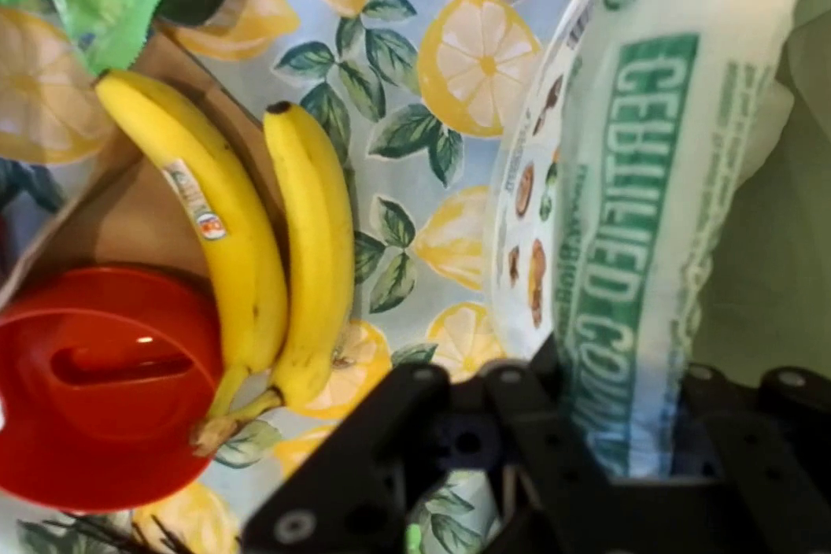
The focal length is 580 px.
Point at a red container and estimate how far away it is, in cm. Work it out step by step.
Location: (98, 351)
Endpoints: (99, 267), (99, 511)
Apparent size = 511 - 267 = 244 px
Physical size ≈ 12.8 cm
Distance from the camera = focal length · physical size / apparent size = 580 · 12.8 / 244 = 30.4 cm
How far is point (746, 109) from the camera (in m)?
0.10
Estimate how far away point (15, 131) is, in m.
0.29
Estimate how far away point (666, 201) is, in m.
0.11
